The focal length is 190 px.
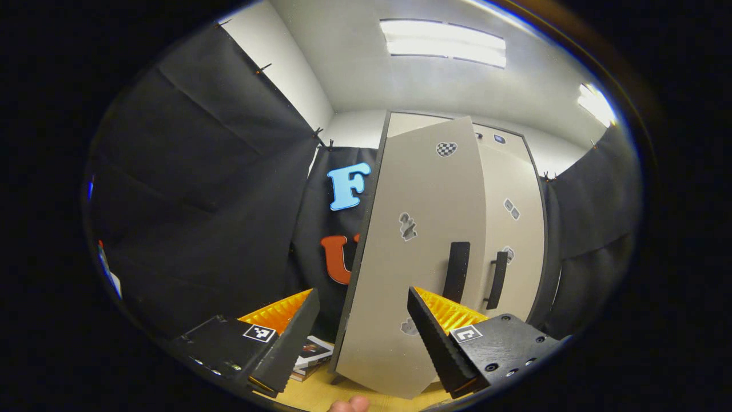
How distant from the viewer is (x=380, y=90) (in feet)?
5.405

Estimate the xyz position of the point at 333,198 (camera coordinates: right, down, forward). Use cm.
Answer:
(-18.0, -6.3, 101.3)

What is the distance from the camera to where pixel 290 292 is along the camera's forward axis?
0.849 metres

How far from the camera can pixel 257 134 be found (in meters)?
0.656

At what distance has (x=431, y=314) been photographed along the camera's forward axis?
93 millimetres

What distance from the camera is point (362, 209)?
98.1 centimetres

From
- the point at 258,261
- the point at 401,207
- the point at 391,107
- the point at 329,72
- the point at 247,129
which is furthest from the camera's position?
the point at 391,107

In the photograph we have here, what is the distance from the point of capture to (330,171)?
3.543ft

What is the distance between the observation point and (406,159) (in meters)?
0.394

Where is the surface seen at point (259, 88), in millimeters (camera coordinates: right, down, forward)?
(-481, -615, 547)

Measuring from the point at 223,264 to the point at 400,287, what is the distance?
67.4cm

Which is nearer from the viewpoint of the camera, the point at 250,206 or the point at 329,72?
the point at 250,206

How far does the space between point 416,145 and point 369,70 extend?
1.750 meters

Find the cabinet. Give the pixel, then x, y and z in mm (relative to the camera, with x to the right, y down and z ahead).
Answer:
[500,143], at (413, -227, 413)

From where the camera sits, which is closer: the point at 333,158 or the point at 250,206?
the point at 250,206

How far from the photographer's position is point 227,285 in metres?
0.526

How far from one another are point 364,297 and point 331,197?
30.66 inches

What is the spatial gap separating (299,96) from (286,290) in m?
1.781
